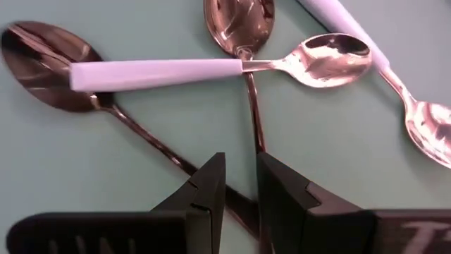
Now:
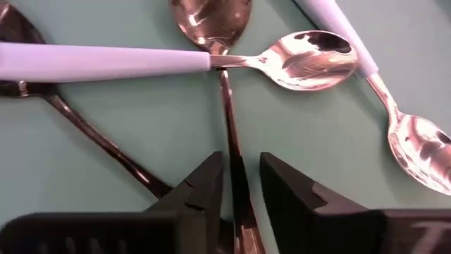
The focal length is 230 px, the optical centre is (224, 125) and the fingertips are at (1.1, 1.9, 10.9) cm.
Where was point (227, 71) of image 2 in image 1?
[253, 75]
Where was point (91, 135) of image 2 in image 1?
[148, 139]
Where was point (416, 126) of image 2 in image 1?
[430, 111]
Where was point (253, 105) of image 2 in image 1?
[281, 102]
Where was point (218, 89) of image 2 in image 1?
[246, 92]
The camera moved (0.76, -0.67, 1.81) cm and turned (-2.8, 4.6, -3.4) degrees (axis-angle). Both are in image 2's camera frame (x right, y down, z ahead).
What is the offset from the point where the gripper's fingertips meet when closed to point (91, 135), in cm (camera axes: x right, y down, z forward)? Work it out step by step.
Match in image 1: (148, 139)
Lens distortion: small
Without the rotation = (148, 139) rotated by (2.8, -4.6, 3.4) degrees = (127, 123)
Parallax in x = 127 - 91 = 36 px
Pixels from centre = 127 - 224 = -97 px
Depth = (focal length * move right - pixels from centre * move ahead) / parallax = (230 * 0.76 - (-97) * 1.81) / 36 = (174.8 - (-175.57)) / 36 = 350.37 / 36 = 9.7 cm
Right of the camera = (x - centre x) * depth / focal length = (91 - 224) * 9.7 / 230 = -5.6 cm
Down from the camera = (y - centre y) * depth / focal length = (135 - 125) * 9.7 / 230 = 0.4 cm
Offset = (right, down, depth) - fingertips = (-5.6, 0.4, 9.7) - (1.1, 1.9, 10.9) = (-6.7, -1.5, -1.2) cm
If I closed now, would that point be between the fingertips? no
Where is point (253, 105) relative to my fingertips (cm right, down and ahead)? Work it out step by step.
Match in image 1: (281, 102)
Lens distortion: small
Without the rotation = (281, 102) rotated by (2.8, -4.6, 3.4) degrees = (264, 94)
Parallax in x = 264 - 253 = 11 px
Pixels from centre = 264 - 224 = 40 px
Depth = (focal length * move right - pixels from centre * move ahead) / parallax = (230 * 0.76 - 40 * 1.81) / 11 = (174.8 - 72.4) / 11 = 102.4 / 11 = 9.3 cm
Right of the camera = (x - centre x) * depth / focal length = (253 - 224) * 9.3 / 230 = 1.2 cm
Down from the camera = (y - centre y) * depth / focal length = (105 - 125) * 9.3 / 230 = -0.8 cm
Offset = (right, down, depth) - fingertips = (1.2, -0.8, 9.3) - (1.1, 1.9, 10.9) = (0.1, -2.7, -1.6) cm
If I closed now, would that point be between the fingertips? no
